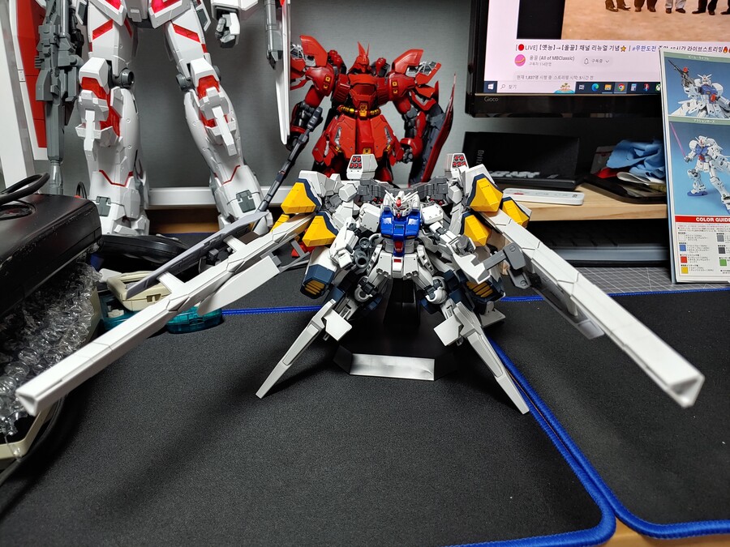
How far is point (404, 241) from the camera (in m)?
0.28
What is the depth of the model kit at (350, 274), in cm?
36.0
